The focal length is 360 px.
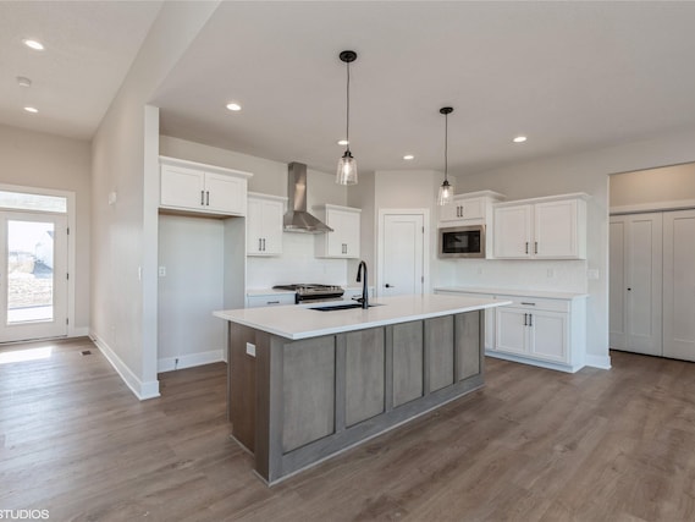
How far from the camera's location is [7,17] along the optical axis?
2.81 meters

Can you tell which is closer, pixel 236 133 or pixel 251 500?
pixel 251 500

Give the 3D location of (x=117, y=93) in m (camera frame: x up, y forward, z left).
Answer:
(1.92, 4.07, 2.64)

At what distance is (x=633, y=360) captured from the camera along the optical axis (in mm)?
4737

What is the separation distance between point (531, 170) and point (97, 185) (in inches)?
247

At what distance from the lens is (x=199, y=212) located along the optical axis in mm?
3824

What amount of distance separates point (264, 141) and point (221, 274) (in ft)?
5.79

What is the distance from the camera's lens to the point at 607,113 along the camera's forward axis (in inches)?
135

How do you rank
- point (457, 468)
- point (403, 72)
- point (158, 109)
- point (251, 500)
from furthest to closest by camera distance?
point (158, 109) > point (403, 72) > point (457, 468) > point (251, 500)

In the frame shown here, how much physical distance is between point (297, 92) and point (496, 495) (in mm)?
3179

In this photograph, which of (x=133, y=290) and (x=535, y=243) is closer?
(x=133, y=290)

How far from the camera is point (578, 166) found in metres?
4.65

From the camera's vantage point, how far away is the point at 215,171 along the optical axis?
3873 millimetres

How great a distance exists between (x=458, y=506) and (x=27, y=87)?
5.57 metres

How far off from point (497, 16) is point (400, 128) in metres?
1.78

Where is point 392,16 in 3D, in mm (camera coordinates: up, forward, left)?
(1428, 2099, -262)

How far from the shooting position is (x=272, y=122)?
3.70 metres

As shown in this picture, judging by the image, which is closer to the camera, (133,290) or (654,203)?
(133,290)

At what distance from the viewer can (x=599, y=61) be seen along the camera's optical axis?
256 cm

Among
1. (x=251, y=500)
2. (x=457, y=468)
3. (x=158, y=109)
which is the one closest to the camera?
(x=251, y=500)

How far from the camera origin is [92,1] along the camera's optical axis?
2.69 meters

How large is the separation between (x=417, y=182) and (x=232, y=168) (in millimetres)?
2734

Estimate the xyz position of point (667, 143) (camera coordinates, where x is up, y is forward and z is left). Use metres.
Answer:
(1.30, 4.03, -3.54)
